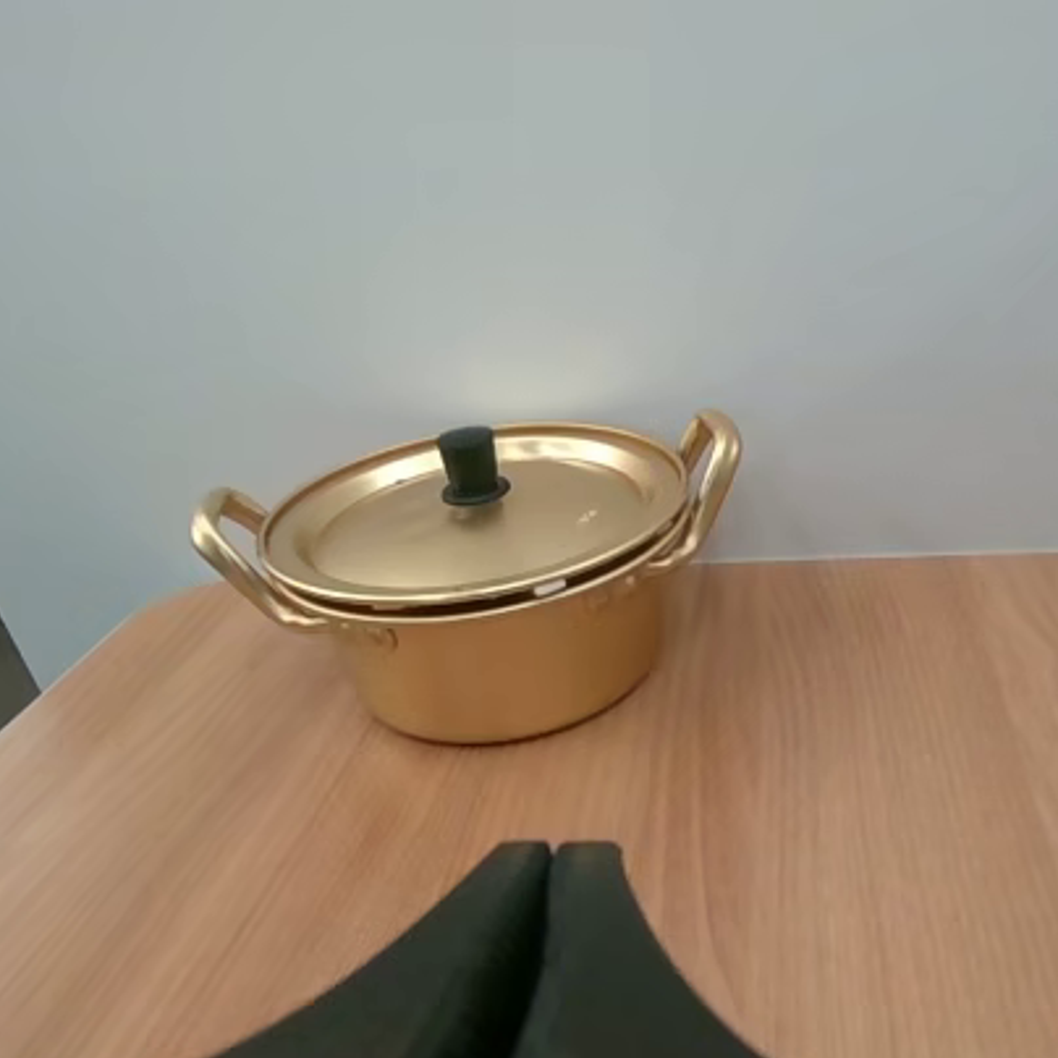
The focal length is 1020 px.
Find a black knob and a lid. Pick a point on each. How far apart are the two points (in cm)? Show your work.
Black knob: at (467, 446), depth ~ 38.4 cm
Lid: at (472, 511), depth ~ 39.5 cm
Offset across the image ~ 2.3 cm
Depth offset = 39.5 - 38.4 = 1.1 cm
Distance = sqrt(offset across the image**2 + depth offset**2) = sqrt(2.3**2 + 1.1**2) = 2.5 cm
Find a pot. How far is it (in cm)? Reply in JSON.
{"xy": [488, 603], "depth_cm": 33.9}
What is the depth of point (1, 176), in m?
0.45
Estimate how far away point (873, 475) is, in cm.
47.0
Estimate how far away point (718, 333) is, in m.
0.45
